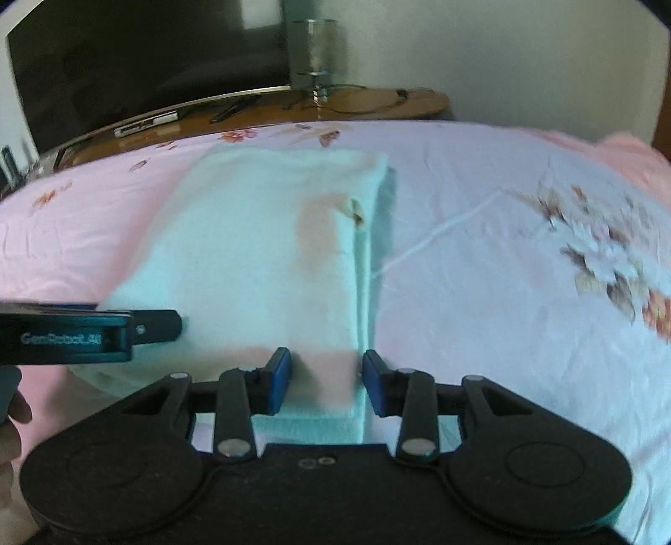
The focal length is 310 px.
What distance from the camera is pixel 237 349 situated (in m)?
0.145

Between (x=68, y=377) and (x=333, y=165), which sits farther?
(x=333, y=165)

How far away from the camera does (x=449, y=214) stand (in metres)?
0.265

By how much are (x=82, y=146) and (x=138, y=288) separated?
1288 millimetres

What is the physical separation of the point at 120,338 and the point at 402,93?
40.14 inches

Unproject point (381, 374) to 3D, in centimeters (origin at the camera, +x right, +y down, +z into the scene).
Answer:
(1.8, 3.0, 10.0)

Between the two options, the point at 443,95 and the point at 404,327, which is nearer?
the point at 404,327

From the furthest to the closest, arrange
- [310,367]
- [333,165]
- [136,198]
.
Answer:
[136,198], [333,165], [310,367]

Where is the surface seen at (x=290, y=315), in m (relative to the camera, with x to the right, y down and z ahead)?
(-0.018, 0.016, 0.156)

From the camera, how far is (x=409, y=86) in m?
0.937

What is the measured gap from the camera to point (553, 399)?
0.133 metres

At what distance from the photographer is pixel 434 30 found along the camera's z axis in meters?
0.772

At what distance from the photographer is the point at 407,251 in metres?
0.228

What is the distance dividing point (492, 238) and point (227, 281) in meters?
0.214

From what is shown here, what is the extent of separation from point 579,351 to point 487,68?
3.815 feet

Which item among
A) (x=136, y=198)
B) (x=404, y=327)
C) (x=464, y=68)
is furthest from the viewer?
(x=464, y=68)

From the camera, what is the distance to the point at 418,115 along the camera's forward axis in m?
0.731

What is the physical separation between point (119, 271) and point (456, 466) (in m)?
0.287

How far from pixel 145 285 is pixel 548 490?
0.216 metres

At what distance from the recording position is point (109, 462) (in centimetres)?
4.2

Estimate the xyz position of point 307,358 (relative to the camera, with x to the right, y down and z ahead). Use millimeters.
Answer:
(-9, 35, 141)

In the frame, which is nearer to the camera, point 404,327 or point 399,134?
point 404,327

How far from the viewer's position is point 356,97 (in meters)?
0.846
